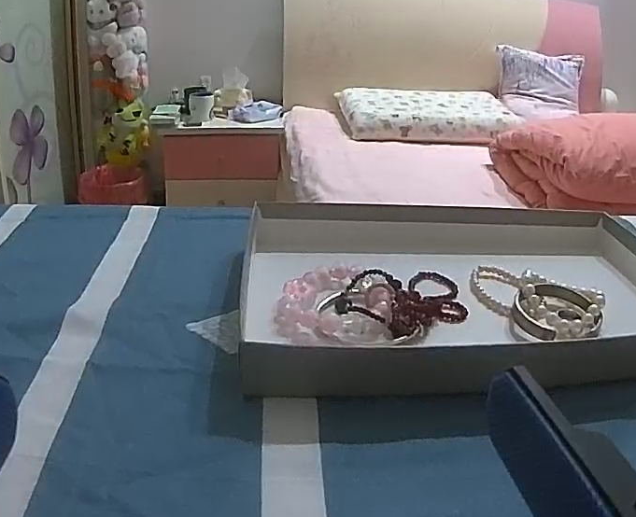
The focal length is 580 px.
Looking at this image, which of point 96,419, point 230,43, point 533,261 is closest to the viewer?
point 96,419

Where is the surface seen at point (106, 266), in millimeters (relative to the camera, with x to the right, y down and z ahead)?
(-163, 7, 421)

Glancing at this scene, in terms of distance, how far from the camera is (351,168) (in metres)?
1.675

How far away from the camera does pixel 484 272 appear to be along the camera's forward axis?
17.15 inches

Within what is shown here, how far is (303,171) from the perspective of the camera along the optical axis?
169.6cm

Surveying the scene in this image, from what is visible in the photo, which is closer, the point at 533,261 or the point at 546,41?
the point at 533,261

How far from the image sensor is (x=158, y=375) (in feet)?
1.006

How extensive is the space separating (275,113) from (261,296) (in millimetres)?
1853

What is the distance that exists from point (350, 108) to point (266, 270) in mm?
1691

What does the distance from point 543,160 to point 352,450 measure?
1.354 metres

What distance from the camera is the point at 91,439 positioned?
25.6 cm

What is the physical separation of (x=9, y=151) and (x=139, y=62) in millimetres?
703

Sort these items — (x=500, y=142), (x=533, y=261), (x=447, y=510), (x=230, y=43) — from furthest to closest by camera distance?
(x=230, y=43) > (x=500, y=142) > (x=533, y=261) > (x=447, y=510)

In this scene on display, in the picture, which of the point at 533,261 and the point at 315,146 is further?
the point at 315,146

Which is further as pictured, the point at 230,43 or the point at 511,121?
the point at 230,43

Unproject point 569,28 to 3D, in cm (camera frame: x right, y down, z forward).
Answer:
(115.7, -100.2, 226.0)

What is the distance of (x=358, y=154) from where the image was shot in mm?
1803

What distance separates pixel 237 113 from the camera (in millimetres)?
2123

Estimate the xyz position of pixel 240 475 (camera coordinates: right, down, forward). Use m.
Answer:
(-0.033, 0.099, 0.247)

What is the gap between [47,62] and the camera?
1.862m

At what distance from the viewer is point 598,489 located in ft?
0.234

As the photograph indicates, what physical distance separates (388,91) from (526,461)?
2.239 m

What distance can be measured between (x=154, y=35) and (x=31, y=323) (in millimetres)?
2117
